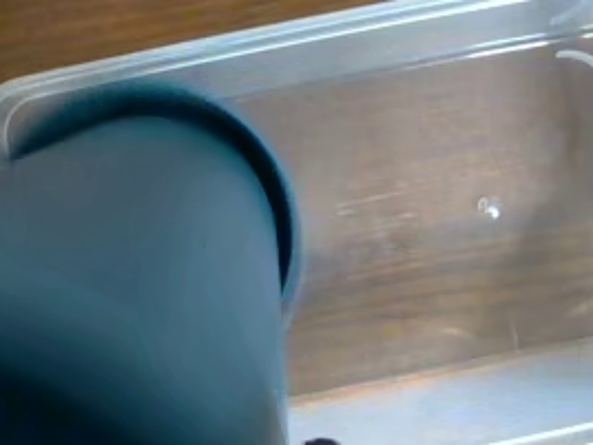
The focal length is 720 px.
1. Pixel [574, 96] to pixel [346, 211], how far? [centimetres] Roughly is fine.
13
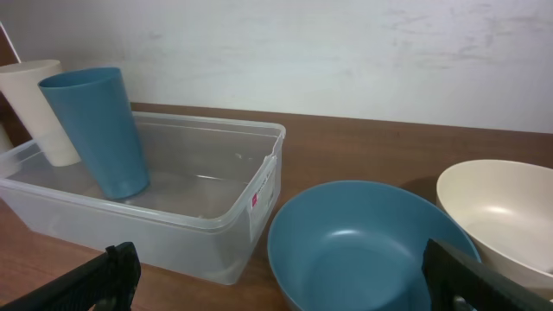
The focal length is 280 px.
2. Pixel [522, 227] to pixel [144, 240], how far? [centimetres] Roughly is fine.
41
